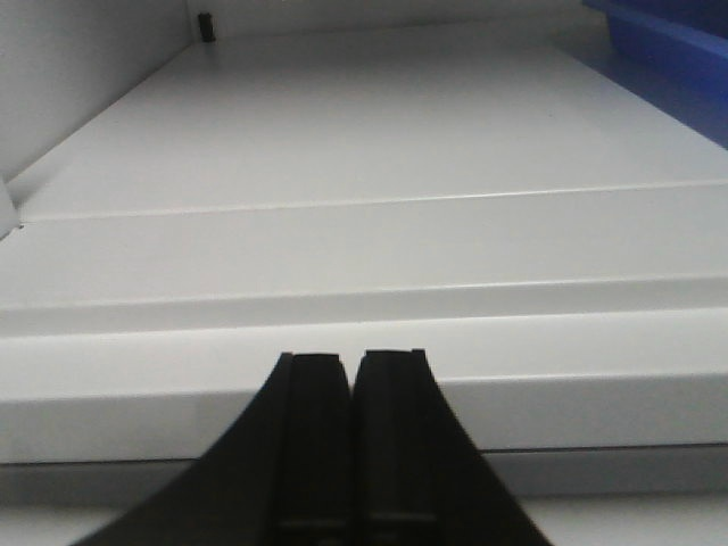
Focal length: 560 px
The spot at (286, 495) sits 2.8 inches from the camera.
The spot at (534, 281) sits 6.4 inches from the camera.
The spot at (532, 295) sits 6.3 inches from the camera.
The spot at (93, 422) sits 5.9 inches from the camera.
